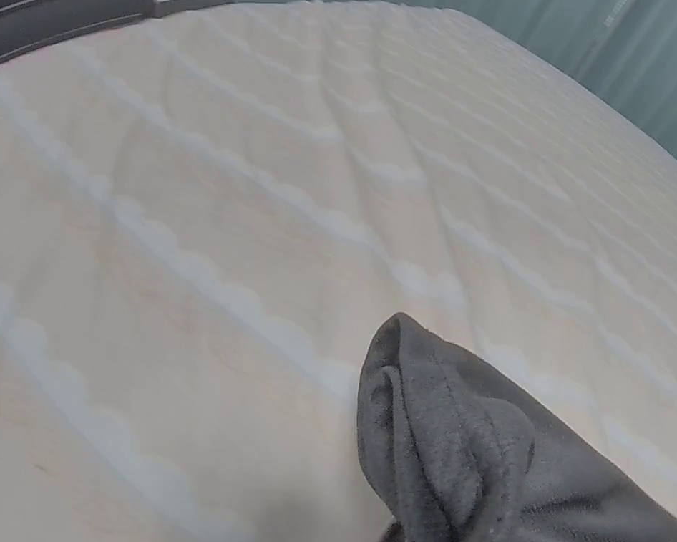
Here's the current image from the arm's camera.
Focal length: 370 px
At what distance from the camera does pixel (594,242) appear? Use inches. Somewhere near 11.5 in.
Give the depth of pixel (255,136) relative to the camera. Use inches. Approximately 10.2 in.
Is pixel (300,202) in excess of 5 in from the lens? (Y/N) Y
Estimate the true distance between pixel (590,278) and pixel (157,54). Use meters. They're about 0.430 m apart.
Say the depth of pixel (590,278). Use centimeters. Roughly 25.4 cm.
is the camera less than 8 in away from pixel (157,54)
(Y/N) N
